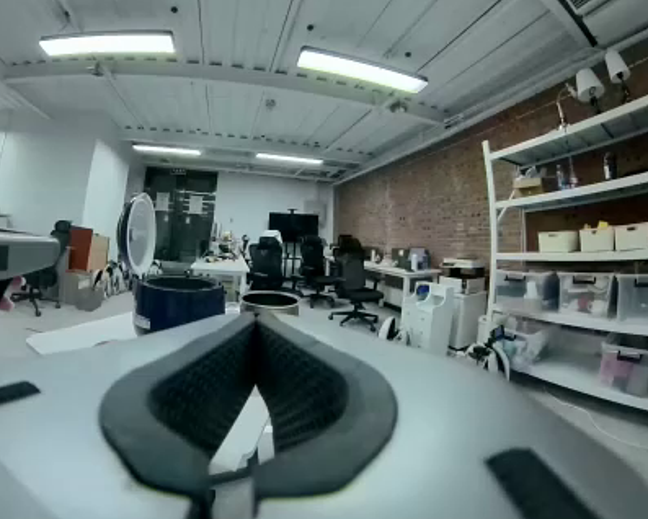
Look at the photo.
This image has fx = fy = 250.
[INFO] the rice cooker at (175, 302) distance to camera: 1.9 feet
[INFO] deeper object, the spot at (456, 319) vs the spot at (320, 5): the spot at (456, 319)
[INFO] the spot at (438, 103)-the spot at (390, 193) closer to camera: the spot at (438, 103)
[INFO] deeper of the spot at (115, 292) and the spot at (271, 133): the spot at (271, 133)
[INFO] depth reading for the spot at (147, 123): 9.3 feet
